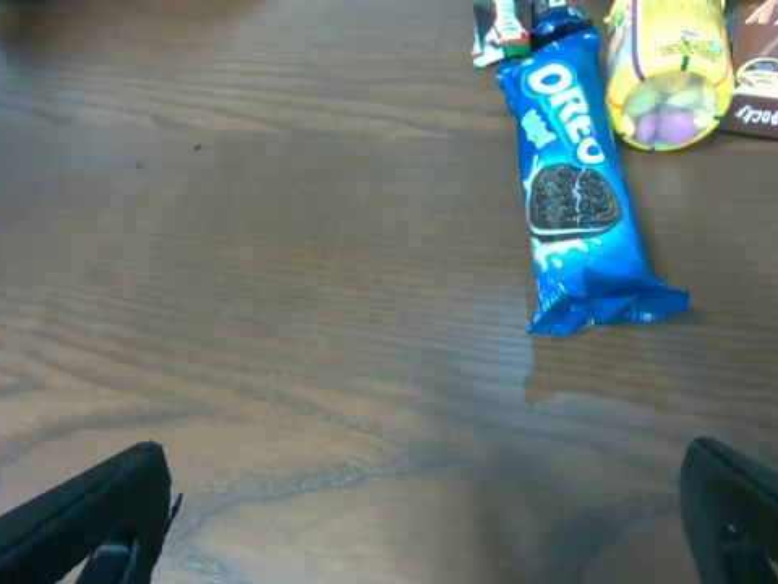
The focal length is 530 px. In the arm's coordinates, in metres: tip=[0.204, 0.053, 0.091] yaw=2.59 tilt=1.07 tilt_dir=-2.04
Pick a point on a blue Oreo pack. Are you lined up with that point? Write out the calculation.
Blue Oreo pack: at (600, 289)
Where the gripper would land, going straight down: (460, 571)
Gap right in the picture: about 0.058 m
Gap up in the picture: about 0.089 m
Picture right, in the arm's axes = (cos(yaw), sin(yaw)) = (cos(2.59), sin(2.59)) = (-0.852, 0.524)
Picture up, in the arm's axes = (-sin(yaw), cos(yaw)) = (-0.524, -0.852)
Move = gap right * picture right + gap up * picture up = 0.058 * (-0.852, 0.524) + 0.089 * (-0.524, -0.852) = (-0.096, -0.045) m
New position = tip + move = (0.204, 0.053) + (-0.096, -0.045) = (0.108, 0.008) m
Distance to move = sqrt((-0.096)^2 + (-0.045)^2) = 0.106 m
Lined up (within 0.02 m)? 0.106 >= 0.02, so no
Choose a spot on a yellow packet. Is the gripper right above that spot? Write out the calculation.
Yellow packet: at (671, 78)
Where the gripper would land, going straight down: (460, 571)
Gap right in the picture: about 0.106 m
Gap up in the picture: about 0.190 m
Picture right, in the arm's axes = (cos(yaw), sin(yaw)) = (cos(2.59), sin(2.59)) = (-0.852, 0.524)
Picture up, in the arm's axes = (-sin(yaw), cos(yaw)) = (-0.524, -0.852)
Move = gap right * picture right + gap up * picture up = 0.106 * (-0.852, 0.524) + 0.190 * (-0.524, -0.852) = (-0.190, -0.106) m
New position = tip + move = (0.204, 0.053) + (-0.190, -0.106) = (0.014, -0.053) m
Distance to move = sqrt((-0.190)^2 + (-0.106)^2) = 0.218 m
Lined up (within 0.02 m)? 0.218 >= 0.02, so no
